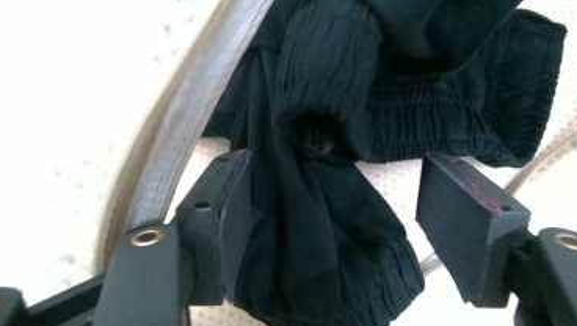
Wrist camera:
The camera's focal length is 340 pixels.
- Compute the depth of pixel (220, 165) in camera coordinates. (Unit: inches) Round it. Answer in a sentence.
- The z-distance from the camera to pixel (220, 165) is 4 inches.
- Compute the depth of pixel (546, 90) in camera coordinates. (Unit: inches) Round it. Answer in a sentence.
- The z-distance from the camera to pixel (546, 90) is 6 inches.
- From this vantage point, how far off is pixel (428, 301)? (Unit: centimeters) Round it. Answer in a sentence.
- In camera coordinates, pixel (428, 301) has a depth of 14 centimeters.
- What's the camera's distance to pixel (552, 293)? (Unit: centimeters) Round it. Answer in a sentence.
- Looking through the camera, pixel (552, 293) is about 5 centimeters away.
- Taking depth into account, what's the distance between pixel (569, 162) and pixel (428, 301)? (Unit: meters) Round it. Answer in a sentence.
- Pixel (569, 162) and pixel (428, 301) sit about 0.10 meters from each other.
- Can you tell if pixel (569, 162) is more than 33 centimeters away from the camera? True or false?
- False
